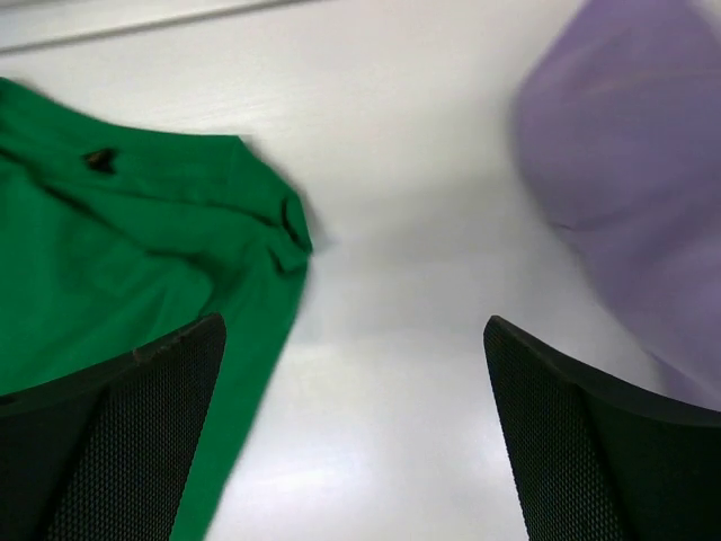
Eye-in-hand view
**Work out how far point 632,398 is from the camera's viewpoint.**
Close to 3.1 inches.

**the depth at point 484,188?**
That's 9.4 inches.

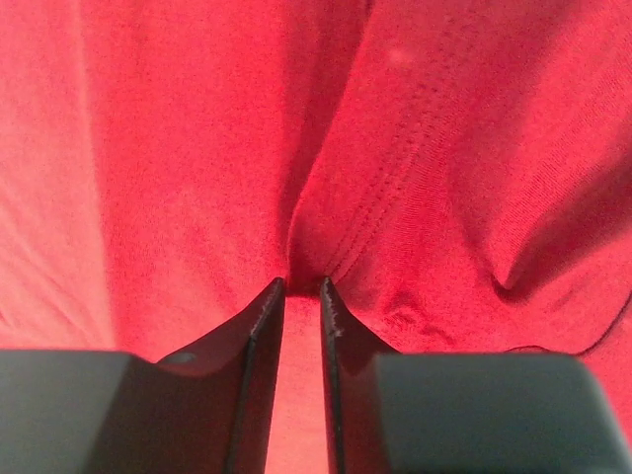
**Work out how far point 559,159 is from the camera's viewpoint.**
Close to 4.6 inches.

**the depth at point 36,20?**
That's 4.9 inches.

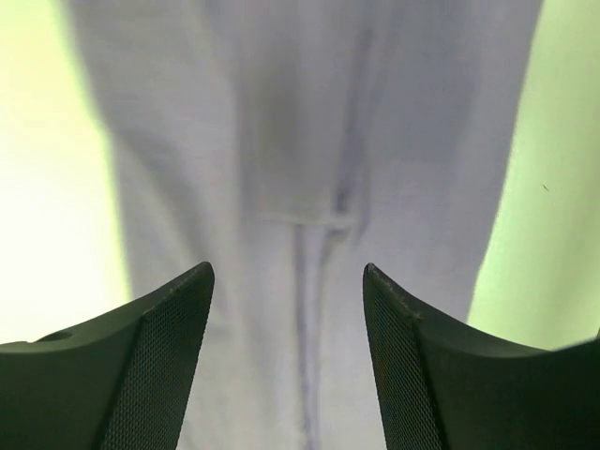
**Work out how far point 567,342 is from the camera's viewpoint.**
Close to 9.2 inches.

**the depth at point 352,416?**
That's 10.4 inches.

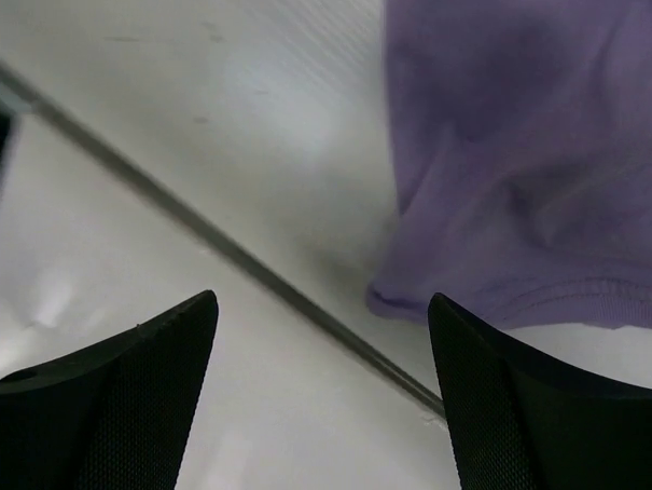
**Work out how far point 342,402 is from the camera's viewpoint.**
Close to 10.8 inches.

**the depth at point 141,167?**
That's 9.3 inches.

